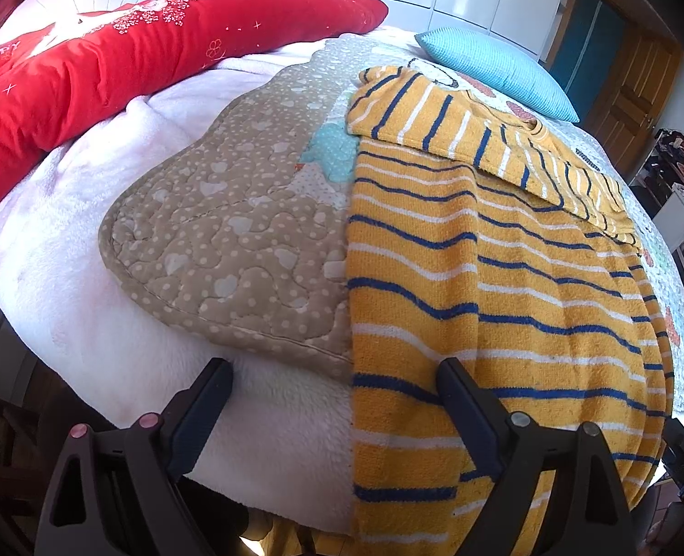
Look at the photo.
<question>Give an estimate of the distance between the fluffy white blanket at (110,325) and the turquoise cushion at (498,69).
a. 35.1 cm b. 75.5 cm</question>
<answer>b</answer>
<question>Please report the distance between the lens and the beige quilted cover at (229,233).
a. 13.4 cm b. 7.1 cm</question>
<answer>a</answer>
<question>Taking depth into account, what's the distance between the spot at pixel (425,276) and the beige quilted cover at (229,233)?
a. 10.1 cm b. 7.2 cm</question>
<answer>a</answer>
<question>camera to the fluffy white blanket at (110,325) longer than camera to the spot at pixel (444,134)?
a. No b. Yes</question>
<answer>a</answer>
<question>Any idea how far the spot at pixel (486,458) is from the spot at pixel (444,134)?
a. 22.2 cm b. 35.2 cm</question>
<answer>a</answer>
